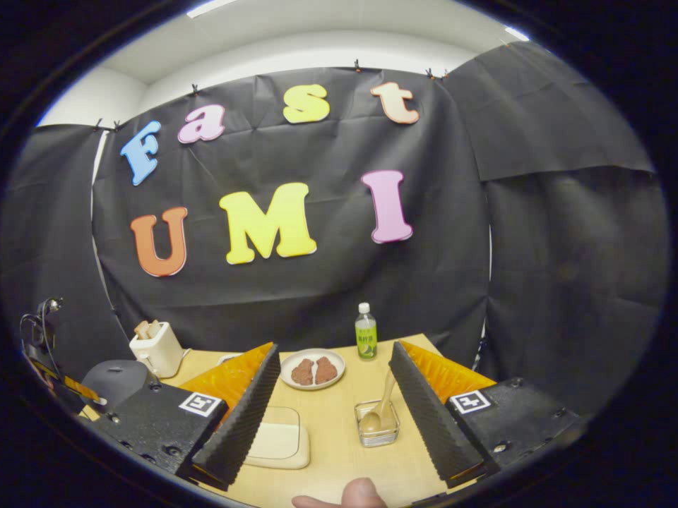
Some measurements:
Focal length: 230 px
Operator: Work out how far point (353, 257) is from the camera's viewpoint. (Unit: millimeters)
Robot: 850mm
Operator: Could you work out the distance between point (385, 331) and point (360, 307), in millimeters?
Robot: 374mm
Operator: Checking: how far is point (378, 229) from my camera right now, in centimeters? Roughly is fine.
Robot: 85cm
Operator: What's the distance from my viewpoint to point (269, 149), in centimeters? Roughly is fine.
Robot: 79cm
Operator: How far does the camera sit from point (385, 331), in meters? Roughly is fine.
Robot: 0.91m
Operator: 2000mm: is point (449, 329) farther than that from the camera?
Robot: no
